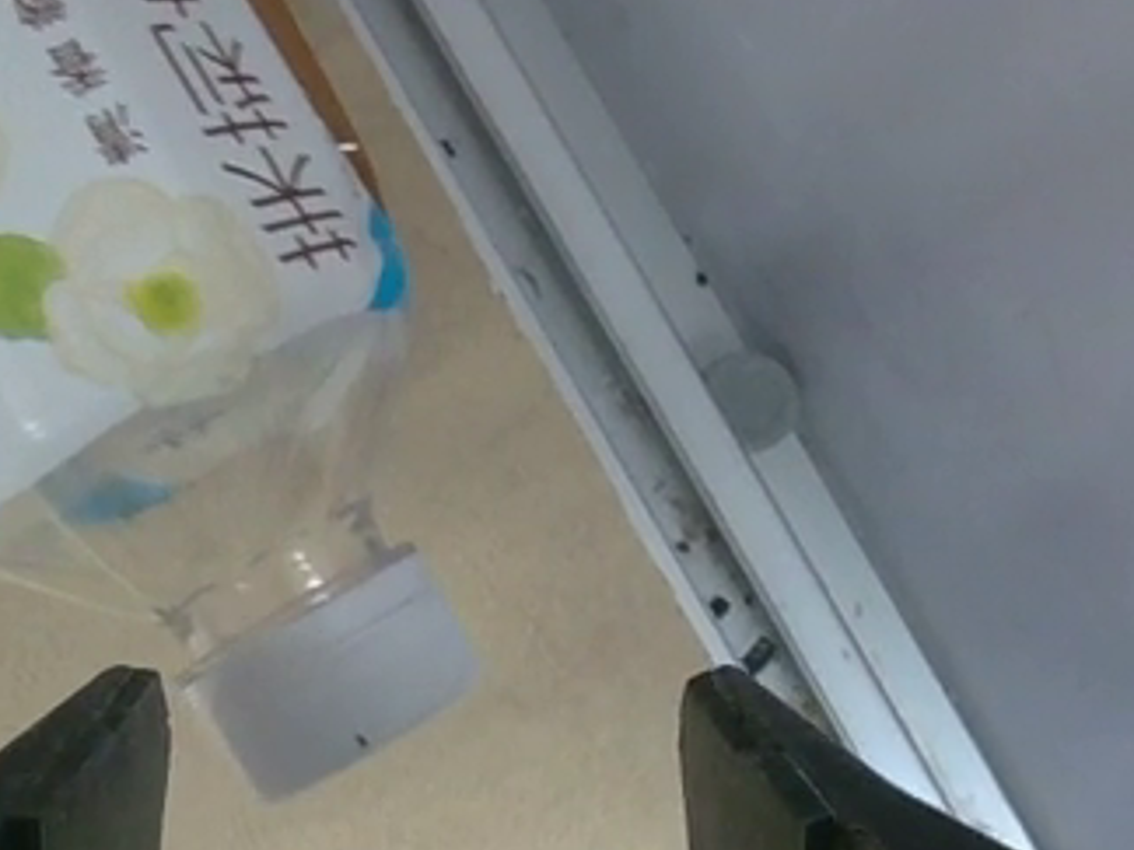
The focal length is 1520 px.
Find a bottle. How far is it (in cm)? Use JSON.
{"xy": [64, 229], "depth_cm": 14.1}
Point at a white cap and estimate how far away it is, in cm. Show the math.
Pixel: (362, 666)
Edges: (227, 740), (453, 615)
Size in pixels = sqrt((453 - 227)**2 + (740 - 615)**2) = 258 px
Actual size ~ 2.7 cm
Depth = focal length * actual size / size in pixels = 1520 * 2.7 / 258 = 15.9 cm
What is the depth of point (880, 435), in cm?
24.9
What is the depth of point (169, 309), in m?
0.142
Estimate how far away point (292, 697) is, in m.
0.156
